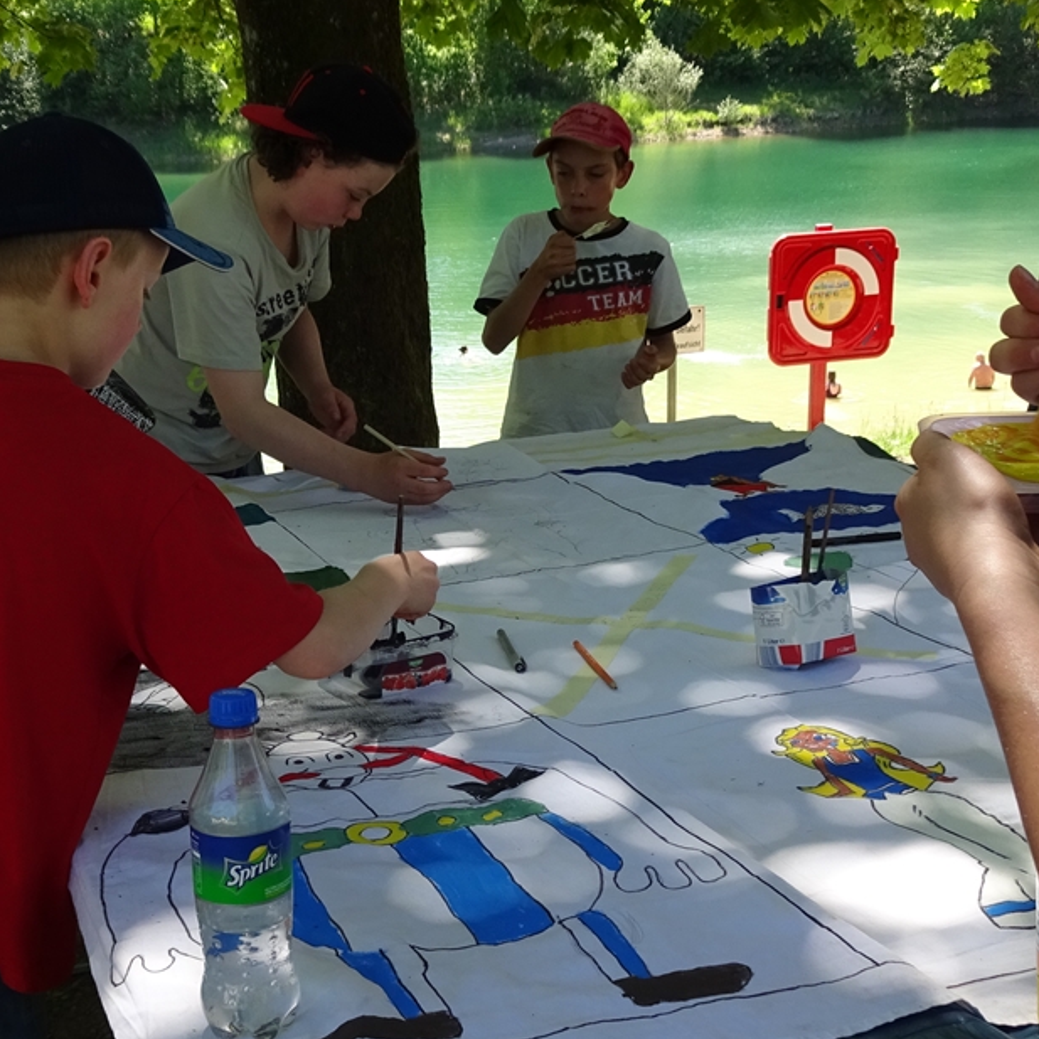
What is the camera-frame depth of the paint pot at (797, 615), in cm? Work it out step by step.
Edge pixels: (753, 625), (851, 613)
Real size across the line of sight ≈ 15.2 cm
Apparent size = √((851 − 753)² + (625 − 613)²) = 99 px
Focal length ≈ 1570 px
Depth = focal length × real size ÷ apparent size = 1570 × 15.2 ÷ 99 = 241.1 cm
